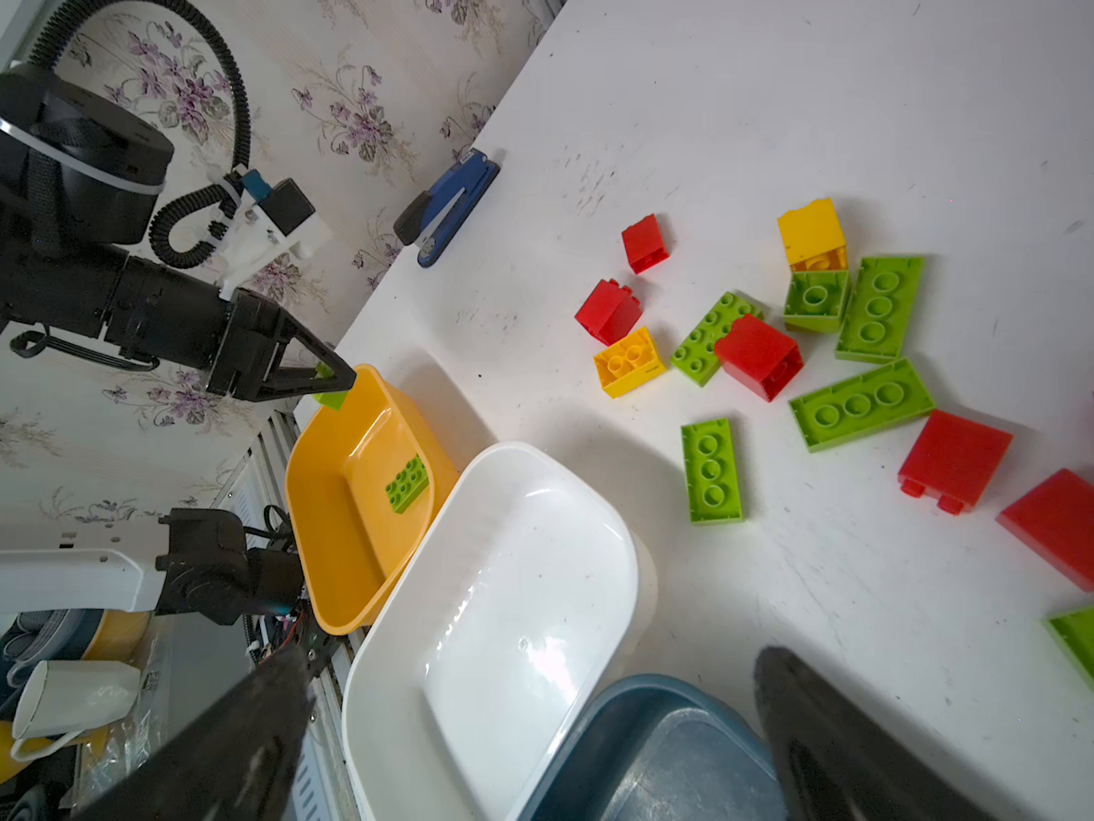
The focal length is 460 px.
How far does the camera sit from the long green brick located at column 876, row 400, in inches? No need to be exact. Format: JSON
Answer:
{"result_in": 10}
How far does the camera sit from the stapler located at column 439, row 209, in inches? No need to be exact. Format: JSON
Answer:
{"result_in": 23}
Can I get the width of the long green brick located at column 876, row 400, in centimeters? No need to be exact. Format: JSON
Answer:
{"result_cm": 3}
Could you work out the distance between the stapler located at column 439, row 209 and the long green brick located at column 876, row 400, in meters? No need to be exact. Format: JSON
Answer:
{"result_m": 0.51}
